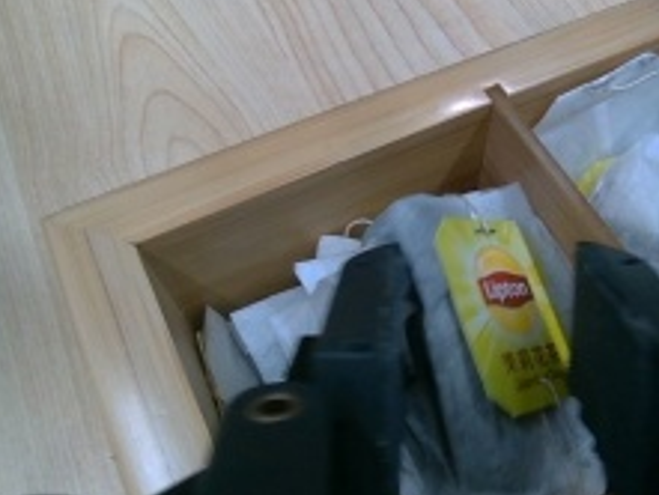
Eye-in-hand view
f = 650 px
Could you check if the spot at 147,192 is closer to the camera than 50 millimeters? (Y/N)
N
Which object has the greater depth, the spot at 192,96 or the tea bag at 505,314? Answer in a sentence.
The spot at 192,96 is the farther one.
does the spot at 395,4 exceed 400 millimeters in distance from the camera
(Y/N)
N
